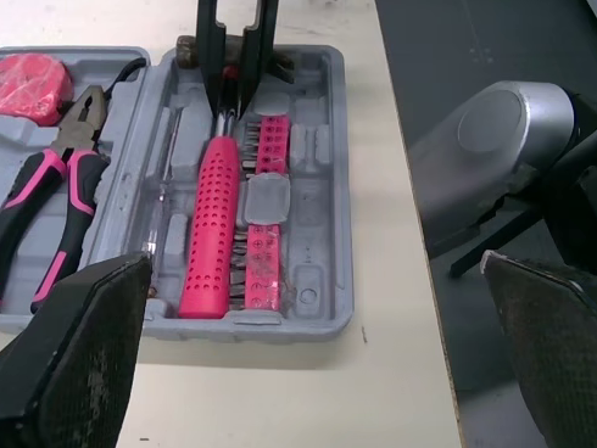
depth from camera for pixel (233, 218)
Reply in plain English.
Measured from the camera, pixel (233, 218) is 248 millimeters away.
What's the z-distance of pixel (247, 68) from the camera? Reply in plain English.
The range from the camera to pixel (247, 68) is 279 millimeters.
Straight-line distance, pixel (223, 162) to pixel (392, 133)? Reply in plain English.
The distance from pixel (223, 162) to pixel (392, 133) is 108 millimeters.
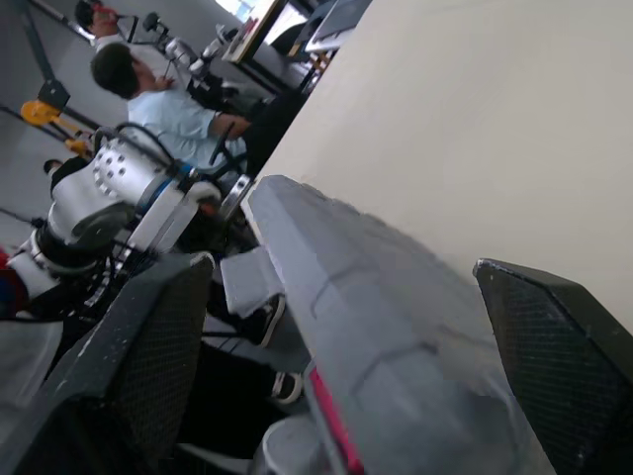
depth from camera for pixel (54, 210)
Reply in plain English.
Measured from the camera, pixel (54, 210) is 352 millimeters away.
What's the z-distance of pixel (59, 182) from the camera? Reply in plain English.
The range from the camera to pixel (59, 182) is 349 millimeters.
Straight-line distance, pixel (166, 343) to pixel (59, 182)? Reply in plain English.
The distance from pixel (166, 343) to pixel (59, 182) is 355 millimeters.
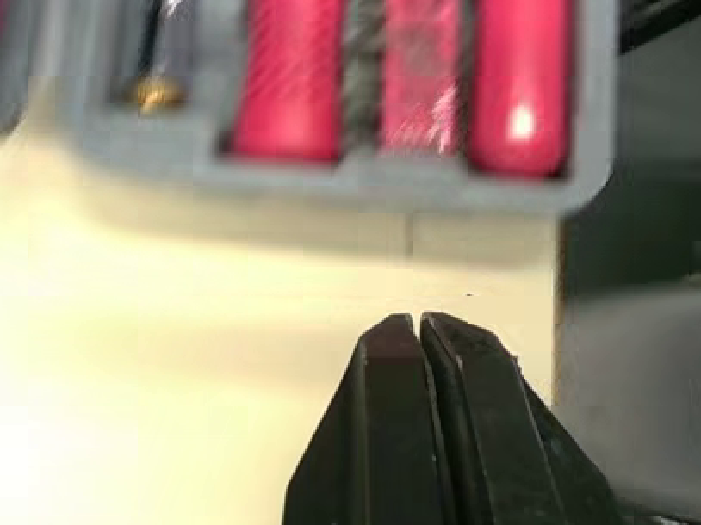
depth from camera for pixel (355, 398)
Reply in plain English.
Measured from the camera, pixel (355, 398) is 73 millimeters away.
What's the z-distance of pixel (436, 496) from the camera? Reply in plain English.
The range from the camera to pixel (436, 496) is 61 millimeters.
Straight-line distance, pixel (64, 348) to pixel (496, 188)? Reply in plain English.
The distance from pixel (64, 348) to pixel (496, 188) is 102 millimeters.
